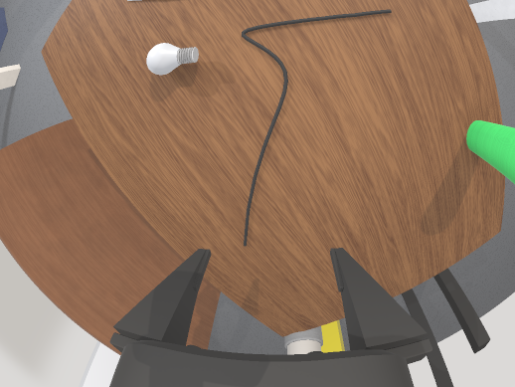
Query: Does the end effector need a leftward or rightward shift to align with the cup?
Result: Right.
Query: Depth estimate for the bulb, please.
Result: 159mm.
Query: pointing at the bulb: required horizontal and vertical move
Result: 100mm left; 123mm up.
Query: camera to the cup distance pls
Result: 146mm.
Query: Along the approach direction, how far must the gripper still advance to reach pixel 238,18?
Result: 145mm.
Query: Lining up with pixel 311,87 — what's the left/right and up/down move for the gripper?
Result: 36mm right; 84mm up.
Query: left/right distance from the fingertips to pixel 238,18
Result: 38mm left.
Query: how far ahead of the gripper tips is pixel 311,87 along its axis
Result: 145mm.
